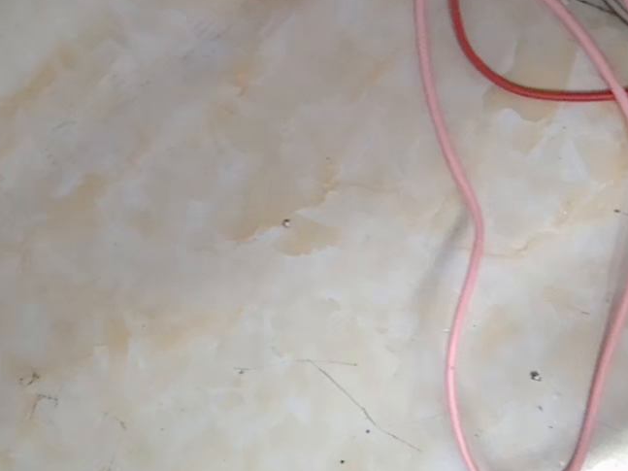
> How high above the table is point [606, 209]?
0mm
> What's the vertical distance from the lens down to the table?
288mm
